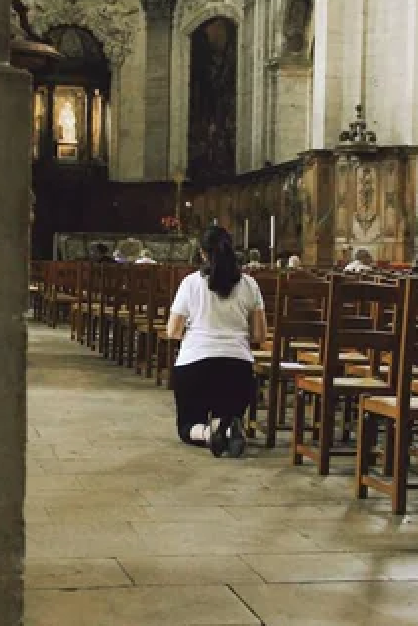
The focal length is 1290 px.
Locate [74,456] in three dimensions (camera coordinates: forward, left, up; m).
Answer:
(7.42, 0.78, -0.83)

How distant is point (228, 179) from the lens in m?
33.9

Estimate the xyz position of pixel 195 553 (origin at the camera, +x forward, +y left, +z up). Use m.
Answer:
(4.98, 0.05, -0.93)

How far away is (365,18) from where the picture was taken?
2580 cm

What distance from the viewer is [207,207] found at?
116 feet

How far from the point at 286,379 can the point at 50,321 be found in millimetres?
12813

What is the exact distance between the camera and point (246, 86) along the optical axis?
3365cm

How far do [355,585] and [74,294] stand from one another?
1573 cm

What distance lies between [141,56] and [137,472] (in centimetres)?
3188

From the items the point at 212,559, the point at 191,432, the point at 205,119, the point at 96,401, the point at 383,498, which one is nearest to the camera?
the point at 212,559

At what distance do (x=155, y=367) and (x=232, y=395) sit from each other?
16.9ft

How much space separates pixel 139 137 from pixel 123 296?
24.7 metres

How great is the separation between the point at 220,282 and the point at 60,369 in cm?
554

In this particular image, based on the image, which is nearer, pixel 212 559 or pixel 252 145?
pixel 212 559

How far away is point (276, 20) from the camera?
30.9 meters

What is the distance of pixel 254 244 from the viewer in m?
30.9

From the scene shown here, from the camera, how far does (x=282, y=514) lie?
5.88 metres

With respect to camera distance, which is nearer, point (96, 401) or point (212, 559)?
point (212, 559)

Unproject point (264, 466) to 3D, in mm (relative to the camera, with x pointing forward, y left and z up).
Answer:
(7396, -319, -883)

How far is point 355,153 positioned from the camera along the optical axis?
81.5 feet

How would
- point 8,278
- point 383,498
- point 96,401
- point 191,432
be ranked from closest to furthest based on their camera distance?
point 8,278 < point 383,498 < point 191,432 < point 96,401

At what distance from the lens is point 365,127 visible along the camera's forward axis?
24.9 meters

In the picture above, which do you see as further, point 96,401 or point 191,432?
point 96,401
